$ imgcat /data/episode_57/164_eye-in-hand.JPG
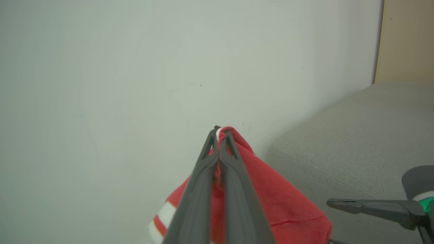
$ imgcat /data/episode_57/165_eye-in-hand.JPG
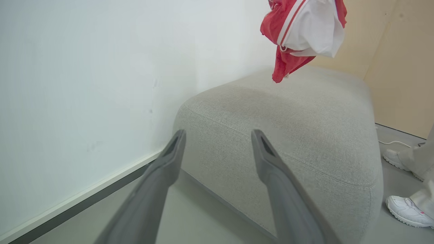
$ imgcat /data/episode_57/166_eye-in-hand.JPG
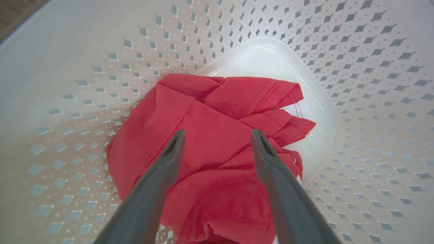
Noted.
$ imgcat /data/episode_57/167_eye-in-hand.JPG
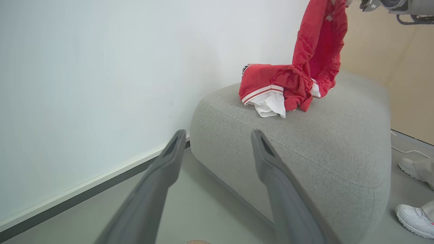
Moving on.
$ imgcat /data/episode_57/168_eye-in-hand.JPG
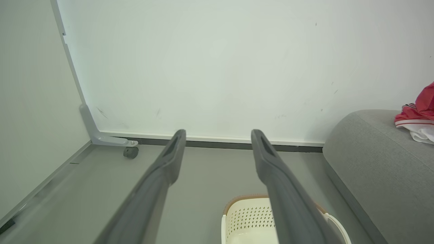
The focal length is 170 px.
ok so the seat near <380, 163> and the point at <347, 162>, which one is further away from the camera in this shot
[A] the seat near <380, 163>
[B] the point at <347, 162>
B
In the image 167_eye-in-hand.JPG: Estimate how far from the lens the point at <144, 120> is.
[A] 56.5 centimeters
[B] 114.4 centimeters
A
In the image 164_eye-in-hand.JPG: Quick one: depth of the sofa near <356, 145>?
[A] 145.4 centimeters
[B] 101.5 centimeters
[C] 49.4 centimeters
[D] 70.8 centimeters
C
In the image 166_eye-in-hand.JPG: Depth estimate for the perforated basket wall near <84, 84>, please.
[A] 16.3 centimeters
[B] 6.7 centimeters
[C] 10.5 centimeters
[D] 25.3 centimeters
C
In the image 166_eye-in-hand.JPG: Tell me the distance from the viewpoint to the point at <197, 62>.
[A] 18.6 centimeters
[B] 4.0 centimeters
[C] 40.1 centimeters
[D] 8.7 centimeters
A
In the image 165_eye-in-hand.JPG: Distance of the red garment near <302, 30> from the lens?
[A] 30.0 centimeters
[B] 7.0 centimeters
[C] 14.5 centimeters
A
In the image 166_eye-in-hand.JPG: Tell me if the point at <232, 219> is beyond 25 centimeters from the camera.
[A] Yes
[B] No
B
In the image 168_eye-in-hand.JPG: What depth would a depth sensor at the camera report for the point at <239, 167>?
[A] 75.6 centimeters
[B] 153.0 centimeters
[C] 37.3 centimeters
A
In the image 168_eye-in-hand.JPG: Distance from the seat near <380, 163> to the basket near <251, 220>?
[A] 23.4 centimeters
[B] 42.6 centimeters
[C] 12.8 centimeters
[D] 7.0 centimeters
B
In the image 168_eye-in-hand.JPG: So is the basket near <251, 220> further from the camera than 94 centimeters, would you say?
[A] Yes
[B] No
B
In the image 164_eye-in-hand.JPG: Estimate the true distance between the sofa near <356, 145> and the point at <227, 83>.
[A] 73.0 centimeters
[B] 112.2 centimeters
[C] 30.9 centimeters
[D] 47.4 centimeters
D
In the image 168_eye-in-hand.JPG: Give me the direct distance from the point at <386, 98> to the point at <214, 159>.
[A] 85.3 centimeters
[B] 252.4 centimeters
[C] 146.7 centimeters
A
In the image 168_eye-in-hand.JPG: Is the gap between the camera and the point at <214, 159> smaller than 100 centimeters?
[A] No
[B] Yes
B
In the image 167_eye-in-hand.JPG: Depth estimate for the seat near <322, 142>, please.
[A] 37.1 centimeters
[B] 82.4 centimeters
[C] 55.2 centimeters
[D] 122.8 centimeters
A
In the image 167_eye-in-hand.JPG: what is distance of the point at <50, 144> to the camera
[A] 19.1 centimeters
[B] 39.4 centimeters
B
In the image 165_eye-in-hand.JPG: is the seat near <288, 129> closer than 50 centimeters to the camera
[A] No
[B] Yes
B
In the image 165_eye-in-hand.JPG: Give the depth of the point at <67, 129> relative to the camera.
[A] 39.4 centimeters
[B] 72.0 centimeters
A
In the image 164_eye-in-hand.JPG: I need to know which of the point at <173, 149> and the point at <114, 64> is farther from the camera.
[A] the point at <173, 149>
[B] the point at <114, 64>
A
